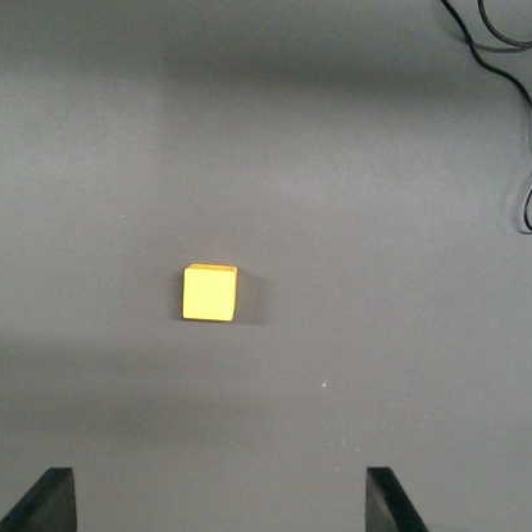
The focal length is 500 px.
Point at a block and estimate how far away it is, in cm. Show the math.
Location: (209, 285)
Opposite edges: (208, 320), (211, 265)
Apparent size = sqrt((211 - 208)^2 + (320 - 265)^2) = 55 px
Actual size ≈ 5.5 cm
Distance = focal length * actual size / apparent size = 500 * 5.5 / 55 = 50.0 cm
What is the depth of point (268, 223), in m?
0.525
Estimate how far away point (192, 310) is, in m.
0.494
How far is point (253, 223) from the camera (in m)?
0.525
